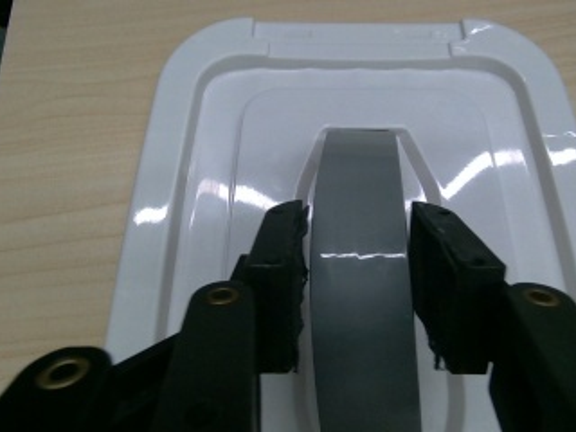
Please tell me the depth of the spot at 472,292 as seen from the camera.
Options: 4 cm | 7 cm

7 cm

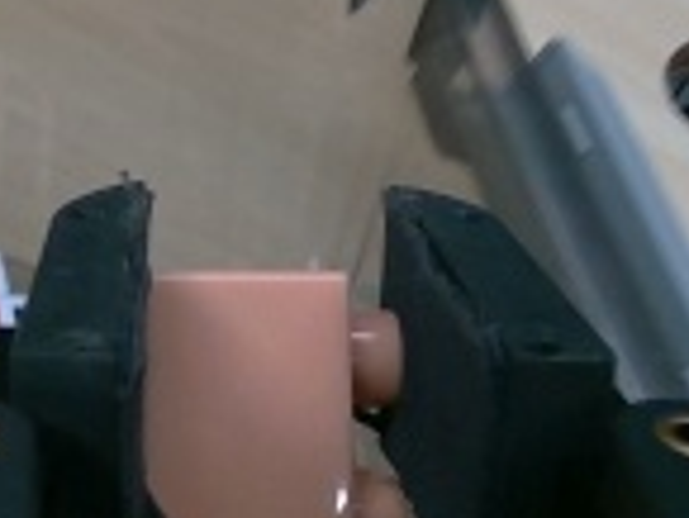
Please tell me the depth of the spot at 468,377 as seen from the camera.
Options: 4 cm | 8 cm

8 cm

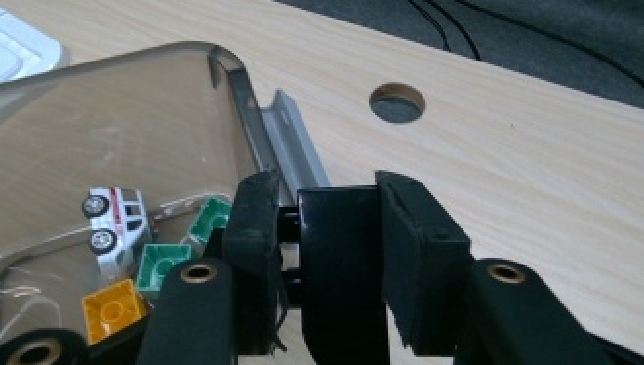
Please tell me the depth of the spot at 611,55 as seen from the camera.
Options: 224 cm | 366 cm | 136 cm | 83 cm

136 cm

